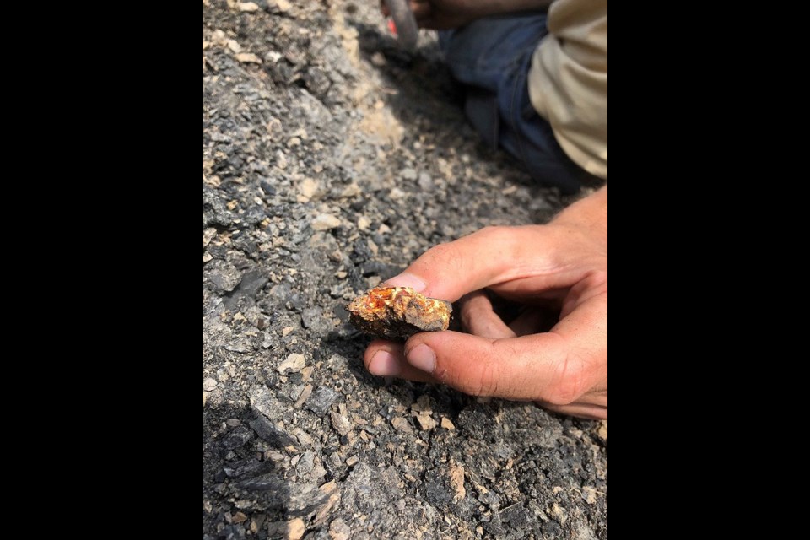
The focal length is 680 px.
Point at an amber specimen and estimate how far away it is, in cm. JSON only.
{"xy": [398, 313], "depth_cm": 28.4}
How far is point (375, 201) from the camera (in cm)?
41.1
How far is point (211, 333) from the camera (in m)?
0.308
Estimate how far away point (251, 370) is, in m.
0.303
